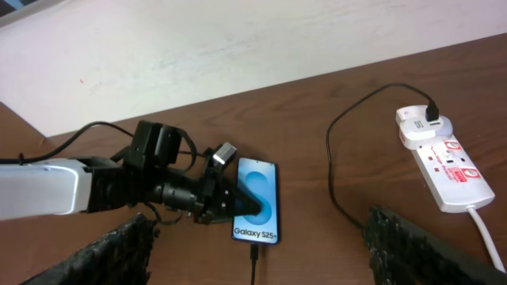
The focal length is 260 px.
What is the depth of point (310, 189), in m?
0.46
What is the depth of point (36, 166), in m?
0.26
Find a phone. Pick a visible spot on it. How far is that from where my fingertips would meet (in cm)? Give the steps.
Where the fingertips would meet: at (250, 235), depth ~ 9.5 cm
Phone: at (256, 228), depth ~ 40.8 cm
Forward = object depth - fingertip depth = 40.8 - 9.5 = 31.3 cm
Right of the fingertips ~ 0.8 cm
Down from the fingertips ~ 10.3 cm
Total distance = sqrt(forward**2 + right**2 + down**2) = sqrt(31.3**2 + 0.8**2 + 10.3**2) = 33.0 cm
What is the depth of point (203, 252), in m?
0.44
